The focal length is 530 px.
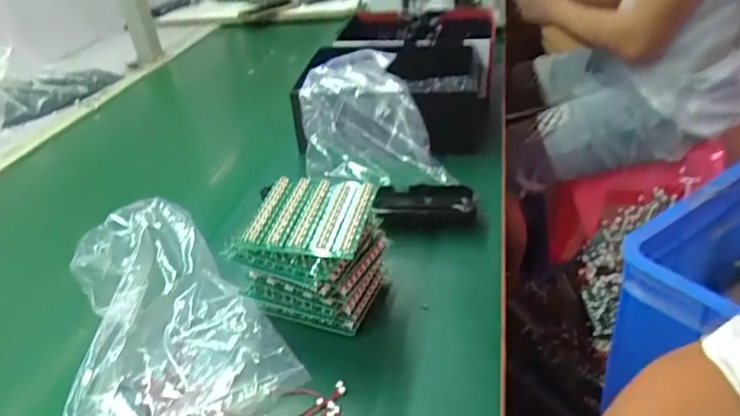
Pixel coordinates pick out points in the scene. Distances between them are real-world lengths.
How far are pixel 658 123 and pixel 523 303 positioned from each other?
0.501m

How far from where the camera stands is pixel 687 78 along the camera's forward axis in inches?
42.15

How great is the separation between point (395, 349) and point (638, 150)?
35.27 inches

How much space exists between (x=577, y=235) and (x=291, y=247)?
117.3 cm

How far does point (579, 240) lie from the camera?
1396 millimetres

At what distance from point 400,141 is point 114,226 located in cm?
32.0

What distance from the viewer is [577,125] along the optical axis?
43.16 inches

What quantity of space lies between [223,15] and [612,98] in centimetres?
127.3

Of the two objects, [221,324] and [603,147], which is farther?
[603,147]

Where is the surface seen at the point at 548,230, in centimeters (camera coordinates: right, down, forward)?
(45.7, 5.8, 136.4)

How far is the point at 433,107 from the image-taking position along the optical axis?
2.525ft

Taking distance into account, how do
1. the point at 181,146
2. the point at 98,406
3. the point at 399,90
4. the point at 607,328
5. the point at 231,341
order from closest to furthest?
the point at 98,406 < the point at 231,341 < the point at 399,90 < the point at 607,328 < the point at 181,146

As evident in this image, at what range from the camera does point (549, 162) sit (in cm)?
112.3

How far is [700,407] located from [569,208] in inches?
41.40

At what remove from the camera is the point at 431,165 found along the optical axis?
0.602 meters

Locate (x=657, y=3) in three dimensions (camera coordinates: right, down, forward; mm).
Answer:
(619, -440, 1146)

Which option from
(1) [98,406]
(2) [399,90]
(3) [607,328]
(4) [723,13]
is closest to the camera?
(1) [98,406]

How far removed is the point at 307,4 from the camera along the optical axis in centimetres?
162.0

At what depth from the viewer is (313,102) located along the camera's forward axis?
0.661m

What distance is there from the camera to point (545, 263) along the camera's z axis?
1.429m

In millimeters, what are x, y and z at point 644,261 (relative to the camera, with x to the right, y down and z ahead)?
(285, 56, 553)

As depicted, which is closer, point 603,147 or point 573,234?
point 603,147

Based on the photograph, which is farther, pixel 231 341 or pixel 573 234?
pixel 573 234
